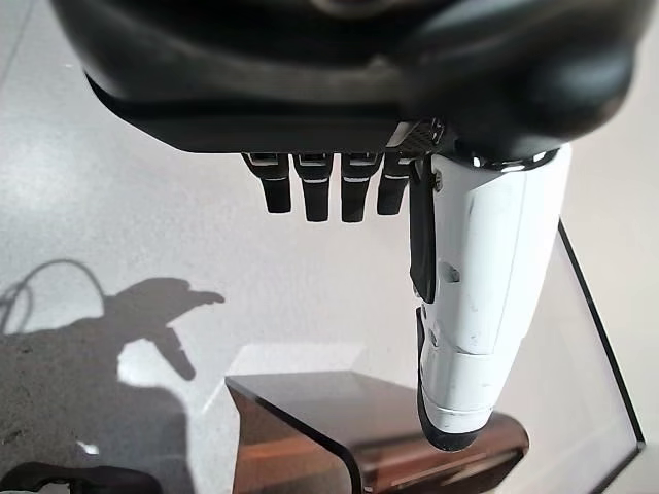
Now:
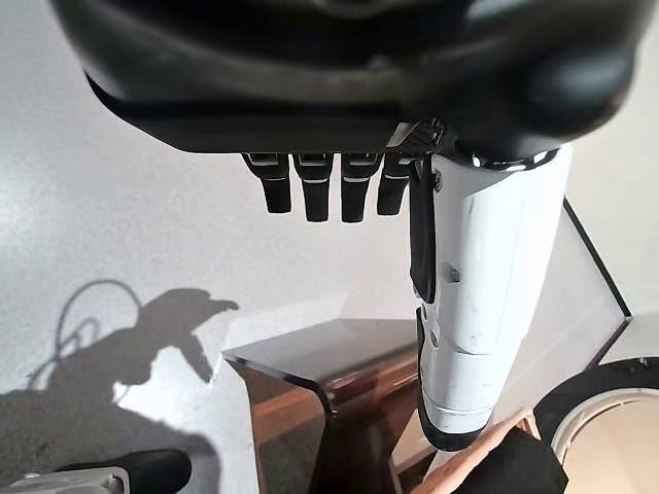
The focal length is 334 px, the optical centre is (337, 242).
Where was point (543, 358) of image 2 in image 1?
[548, 469]
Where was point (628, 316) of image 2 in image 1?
[641, 441]
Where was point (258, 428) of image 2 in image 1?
[241, 474]
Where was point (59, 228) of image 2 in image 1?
[105, 209]
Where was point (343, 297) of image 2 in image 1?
[358, 349]
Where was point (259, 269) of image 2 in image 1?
[283, 297]
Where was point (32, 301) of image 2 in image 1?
[56, 274]
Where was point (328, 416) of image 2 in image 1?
[359, 493]
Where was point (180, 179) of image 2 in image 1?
[231, 191]
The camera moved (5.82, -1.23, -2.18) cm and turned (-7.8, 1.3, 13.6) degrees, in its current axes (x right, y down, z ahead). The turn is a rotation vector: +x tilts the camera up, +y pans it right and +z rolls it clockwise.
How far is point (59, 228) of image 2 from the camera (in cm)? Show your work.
Same point in image 1: (105, 209)
Lens distortion: small
Without the rotation = (105, 209) rotated by (7.8, -1.3, -13.6) degrees = (84, 220)
Shift in x = 84 - 59 = 25 px
Pixels from centre = 84 - 337 = -253 px
Depth = (focal length · move right - pixels from centre · move ahead) / shift = (334 · 5.82 - (-253) · (-2.18)) / 25 = (1943.88 - 551.54) / 25 = 1392.34 / 25 = 55.7 cm
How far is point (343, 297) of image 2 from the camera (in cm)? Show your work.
Same point in image 1: (358, 349)
Lens distortion: small
Without the rotation = (358, 349) rotated by (7.8, -1.3, -13.6) degrees = (368, 294)
Shift in x = 368 - 343 = 25 px
Pixels from centre = 368 - 337 = 31 px
Depth = (focal length · move right - pixels from centre · move ahead) / shift = (334 · 5.82 - 31 · (-2.18)) / 25 = (1943.88 - (-67.58)) / 25 = 2011.46 / 25 = 80.5 cm
